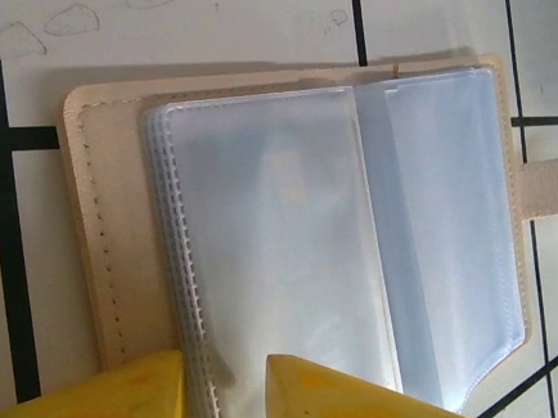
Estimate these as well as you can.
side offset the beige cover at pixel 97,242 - left 2 cm
